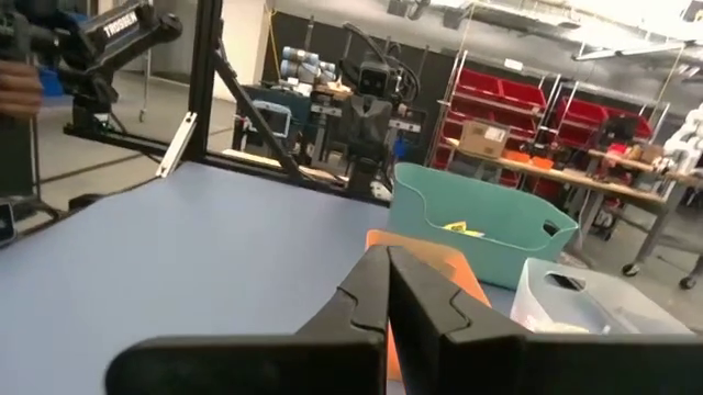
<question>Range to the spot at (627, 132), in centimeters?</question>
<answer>Roughly 366.5 centimeters.</answer>
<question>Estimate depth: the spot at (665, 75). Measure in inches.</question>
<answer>Estimated at 161.1 inches.</answer>
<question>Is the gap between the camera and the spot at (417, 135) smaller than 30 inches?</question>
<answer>yes</answer>
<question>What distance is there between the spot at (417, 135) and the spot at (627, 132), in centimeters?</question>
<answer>I'd say 416.6 centimeters.</answer>
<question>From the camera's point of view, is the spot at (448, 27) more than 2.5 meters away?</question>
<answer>yes</answer>
